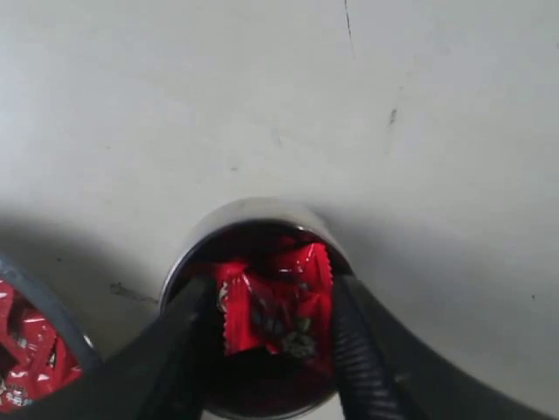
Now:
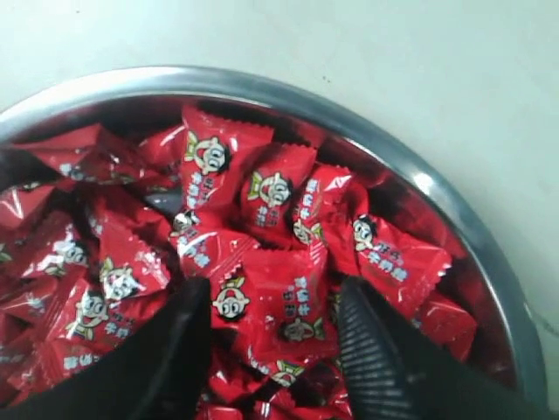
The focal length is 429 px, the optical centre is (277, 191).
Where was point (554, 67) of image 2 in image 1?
[75, 120]
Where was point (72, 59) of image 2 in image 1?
out of view
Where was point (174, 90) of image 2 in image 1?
out of view
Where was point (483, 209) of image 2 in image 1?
[73, 235]
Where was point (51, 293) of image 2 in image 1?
out of view
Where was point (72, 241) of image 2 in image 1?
out of view
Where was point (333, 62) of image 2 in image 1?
out of view
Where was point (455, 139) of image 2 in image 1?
[29, 191]
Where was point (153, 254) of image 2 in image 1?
out of view
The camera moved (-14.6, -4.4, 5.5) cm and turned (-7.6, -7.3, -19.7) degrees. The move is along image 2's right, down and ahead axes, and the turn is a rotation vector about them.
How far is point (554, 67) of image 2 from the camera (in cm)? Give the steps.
Match in image 1: (75, 120)
Lens distortion: small
With the camera's turn undone = (75, 120) rotated by (7.6, 7.3, 19.7) degrees = (175, 10)
Disparity in x = 175 − 554 = -379 px
Pixels from centre = 175 − 277 = -102 px
Depth = (focal length × move right − pixels from centre × move ahead) ÷ disparity = (429 × (-14.6) − (-102) × 5.5) ÷ (-379) = (-6263.4 − (-561)) ÷ (-379) = -5702.4 ÷ (-379) = 15.0 cm
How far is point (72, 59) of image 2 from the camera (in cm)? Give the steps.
Match in image 1: out of view, so can't triangulate
Estimated depth ≈ 17.0 cm
